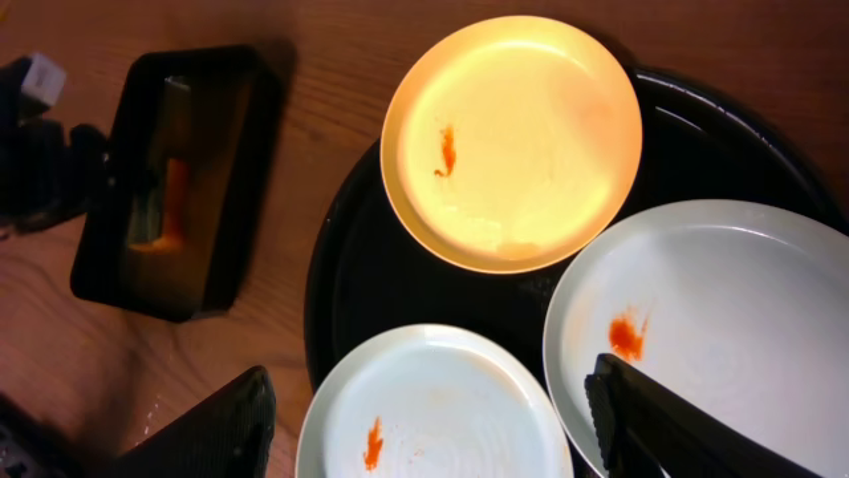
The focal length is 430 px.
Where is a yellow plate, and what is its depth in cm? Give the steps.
Location: (511, 141)
Edges: (381, 144), (641, 144)
Span in pixels = 641 - 381 = 260 px
Physical span ≈ 18.3 cm
Depth = focal length * physical span / span in pixels = 430 * 18.3 / 260 = 30.3 cm
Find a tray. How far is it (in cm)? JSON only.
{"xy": [381, 286], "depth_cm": 35.2}
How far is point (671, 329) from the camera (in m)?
0.265
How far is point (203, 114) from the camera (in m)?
0.467
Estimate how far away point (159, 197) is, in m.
0.431
